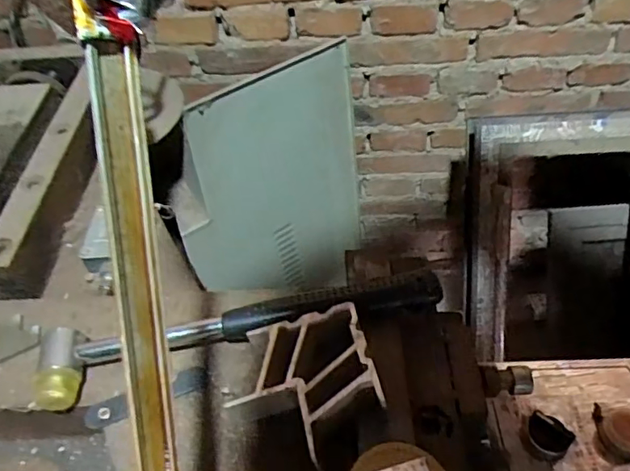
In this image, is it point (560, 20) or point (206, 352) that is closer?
point (206, 352)

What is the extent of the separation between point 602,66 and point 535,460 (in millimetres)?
890

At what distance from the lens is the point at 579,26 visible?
3.176 feet

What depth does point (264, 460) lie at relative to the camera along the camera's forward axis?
0.291 metres

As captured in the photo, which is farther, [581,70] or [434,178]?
[434,178]

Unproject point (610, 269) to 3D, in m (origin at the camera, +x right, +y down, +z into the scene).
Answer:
(0.563, 0.065, 1.048)

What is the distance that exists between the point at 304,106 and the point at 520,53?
0.419 metres

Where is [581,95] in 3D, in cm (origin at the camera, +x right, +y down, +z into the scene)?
(51.6, -27.2, 106.6)

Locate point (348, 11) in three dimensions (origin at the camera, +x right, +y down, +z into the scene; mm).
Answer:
(57, -383, 939)

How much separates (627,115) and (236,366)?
82.8 cm

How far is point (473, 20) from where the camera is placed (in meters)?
0.954

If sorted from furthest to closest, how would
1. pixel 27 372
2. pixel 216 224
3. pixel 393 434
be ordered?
pixel 216 224
pixel 27 372
pixel 393 434

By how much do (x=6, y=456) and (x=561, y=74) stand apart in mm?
1051

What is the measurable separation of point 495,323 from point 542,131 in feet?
1.109

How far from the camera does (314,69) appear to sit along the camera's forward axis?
91.3cm

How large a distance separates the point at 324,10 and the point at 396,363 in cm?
77.4

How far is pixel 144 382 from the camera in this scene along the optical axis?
18.7cm

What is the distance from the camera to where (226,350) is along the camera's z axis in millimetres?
336

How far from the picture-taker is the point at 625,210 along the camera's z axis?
3.377 ft

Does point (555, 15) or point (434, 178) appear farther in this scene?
point (434, 178)

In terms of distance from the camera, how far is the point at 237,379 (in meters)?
0.325

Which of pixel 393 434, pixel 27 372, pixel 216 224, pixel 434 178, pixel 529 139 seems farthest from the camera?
pixel 434 178

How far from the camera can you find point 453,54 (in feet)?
3.290
